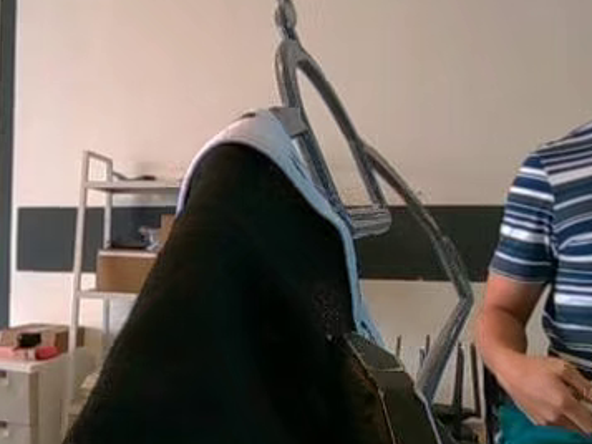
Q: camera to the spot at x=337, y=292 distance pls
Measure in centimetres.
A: 12.8 cm
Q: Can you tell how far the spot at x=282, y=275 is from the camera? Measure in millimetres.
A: 118 mm
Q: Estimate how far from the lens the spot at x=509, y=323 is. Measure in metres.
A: 1.153 m
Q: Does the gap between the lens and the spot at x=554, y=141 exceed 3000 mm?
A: nope
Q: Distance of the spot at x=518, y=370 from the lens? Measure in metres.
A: 1.017 m
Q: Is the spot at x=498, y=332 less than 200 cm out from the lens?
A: yep
